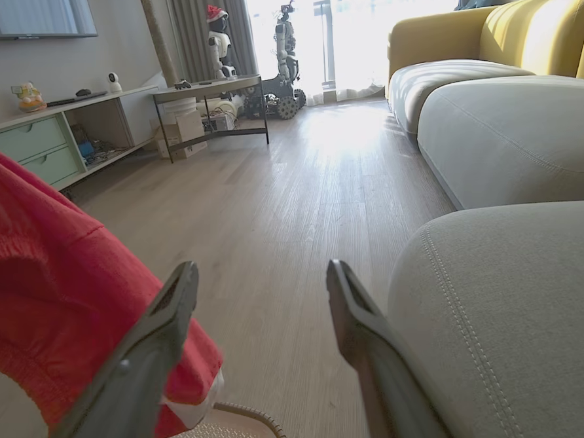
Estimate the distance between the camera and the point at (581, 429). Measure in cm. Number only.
21.6

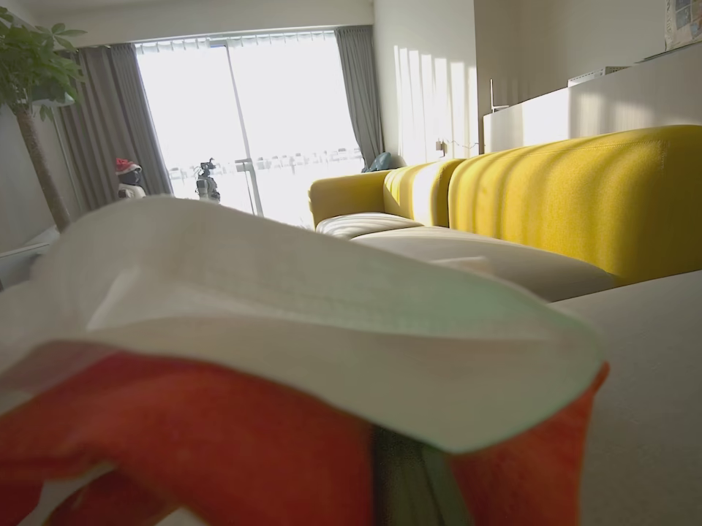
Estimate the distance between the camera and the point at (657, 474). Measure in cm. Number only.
28.7

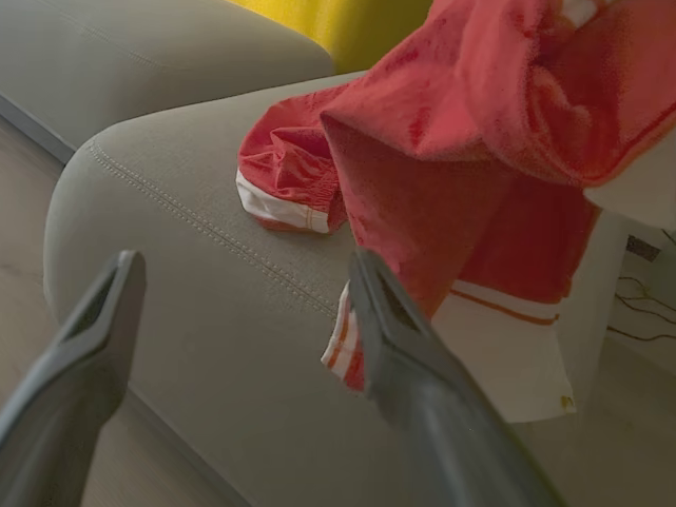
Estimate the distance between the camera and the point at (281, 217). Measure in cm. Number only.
43.5

